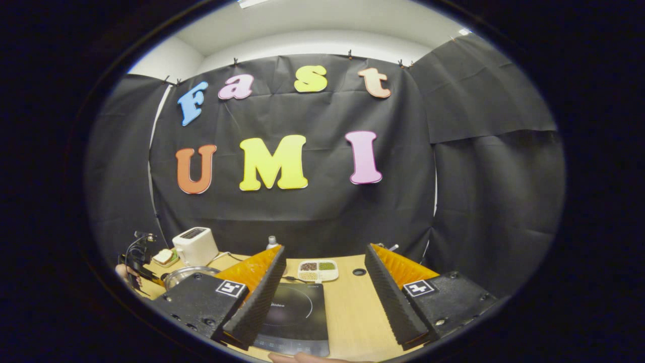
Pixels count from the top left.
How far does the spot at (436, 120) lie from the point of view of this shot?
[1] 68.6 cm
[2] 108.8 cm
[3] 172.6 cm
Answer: [1] 68.6 cm
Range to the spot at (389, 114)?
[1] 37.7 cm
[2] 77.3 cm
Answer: [2] 77.3 cm
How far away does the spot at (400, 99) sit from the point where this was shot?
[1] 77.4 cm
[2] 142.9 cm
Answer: [1] 77.4 cm
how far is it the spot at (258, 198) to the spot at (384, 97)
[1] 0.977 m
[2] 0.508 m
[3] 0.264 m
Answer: [1] 0.977 m
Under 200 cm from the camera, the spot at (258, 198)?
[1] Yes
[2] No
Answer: [1] Yes
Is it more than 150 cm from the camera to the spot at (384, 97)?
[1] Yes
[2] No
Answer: [2] No
